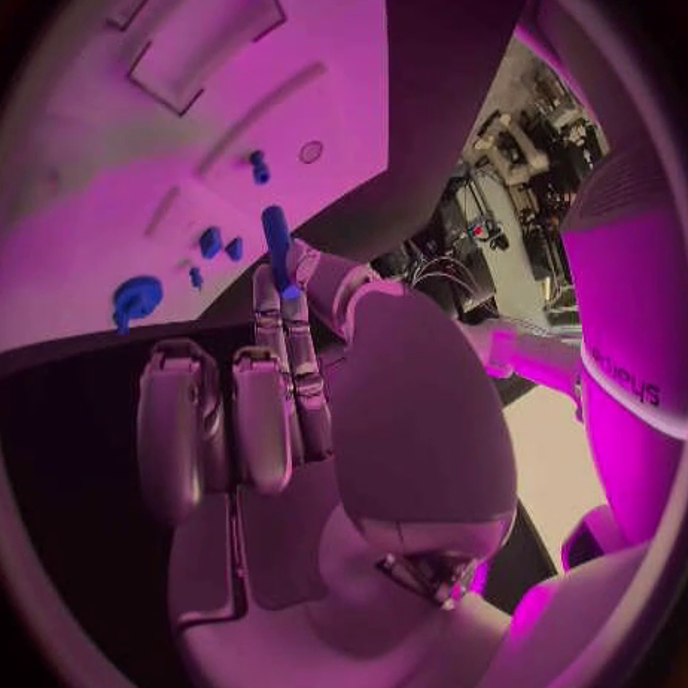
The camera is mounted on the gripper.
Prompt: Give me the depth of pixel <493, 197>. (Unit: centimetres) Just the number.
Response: 183.5

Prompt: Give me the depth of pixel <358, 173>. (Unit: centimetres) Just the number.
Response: 21.2

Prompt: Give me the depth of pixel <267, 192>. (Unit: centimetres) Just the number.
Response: 16.4

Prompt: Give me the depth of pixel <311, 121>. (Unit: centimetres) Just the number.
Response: 11.8

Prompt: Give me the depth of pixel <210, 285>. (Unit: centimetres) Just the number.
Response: 25.4

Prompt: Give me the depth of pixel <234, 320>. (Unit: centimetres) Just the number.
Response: 47.4

